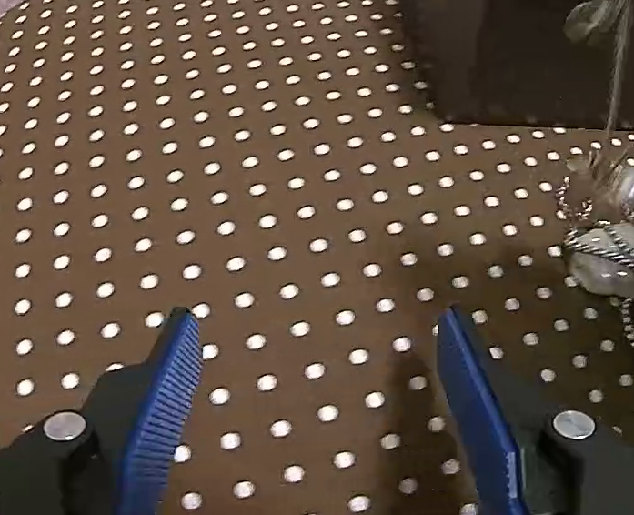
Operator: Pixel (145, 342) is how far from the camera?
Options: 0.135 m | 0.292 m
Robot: 0.135 m
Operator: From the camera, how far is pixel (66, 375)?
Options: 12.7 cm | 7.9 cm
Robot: 12.7 cm
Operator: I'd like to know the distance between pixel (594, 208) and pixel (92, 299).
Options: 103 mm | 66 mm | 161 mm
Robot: 161 mm
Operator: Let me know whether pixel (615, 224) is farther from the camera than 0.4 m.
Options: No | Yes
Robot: No
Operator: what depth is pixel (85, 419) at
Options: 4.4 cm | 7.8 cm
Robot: 7.8 cm
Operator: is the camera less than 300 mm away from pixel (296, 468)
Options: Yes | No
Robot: Yes
